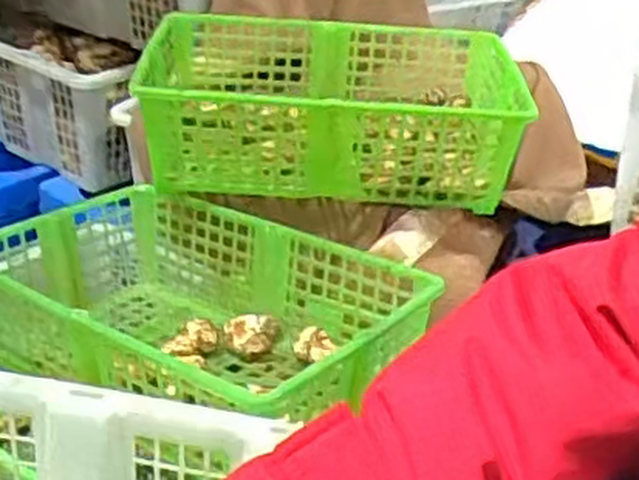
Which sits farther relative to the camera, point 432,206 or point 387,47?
point 387,47

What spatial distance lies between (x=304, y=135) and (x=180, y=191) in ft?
0.412

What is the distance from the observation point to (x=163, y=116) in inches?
28.35

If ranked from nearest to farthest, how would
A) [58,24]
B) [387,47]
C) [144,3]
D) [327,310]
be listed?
[327,310]
[387,47]
[144,3]
[58,24]

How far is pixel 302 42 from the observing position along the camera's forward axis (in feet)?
2.865

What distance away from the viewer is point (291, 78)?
90.8 cm

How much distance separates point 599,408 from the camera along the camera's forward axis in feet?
1.056

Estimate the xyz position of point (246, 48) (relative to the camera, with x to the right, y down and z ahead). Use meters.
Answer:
(-0.074, -0.195, 0.890)

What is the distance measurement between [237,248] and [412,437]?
0.453 metres

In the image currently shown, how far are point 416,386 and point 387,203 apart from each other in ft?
1.415

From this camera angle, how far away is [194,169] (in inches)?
30.50

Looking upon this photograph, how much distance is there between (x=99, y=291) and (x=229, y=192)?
0.151 metres

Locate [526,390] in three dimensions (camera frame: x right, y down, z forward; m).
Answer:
(0.077, 0.056, 0.325)

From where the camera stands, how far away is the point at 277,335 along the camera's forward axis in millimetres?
727

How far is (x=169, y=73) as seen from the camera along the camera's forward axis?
885 millimetres

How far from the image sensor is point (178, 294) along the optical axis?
820mm

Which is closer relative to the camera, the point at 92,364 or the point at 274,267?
the point at 92,364

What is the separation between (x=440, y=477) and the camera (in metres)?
0.324

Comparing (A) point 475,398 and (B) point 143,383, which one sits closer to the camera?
(A) point 475,398

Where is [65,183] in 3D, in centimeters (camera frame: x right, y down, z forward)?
(-32.2, -7.2, 110.3)

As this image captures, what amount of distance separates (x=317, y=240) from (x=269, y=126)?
11.3cm

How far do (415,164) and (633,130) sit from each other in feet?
0.586

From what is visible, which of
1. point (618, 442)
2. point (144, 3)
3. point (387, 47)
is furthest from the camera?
point (144, 3)
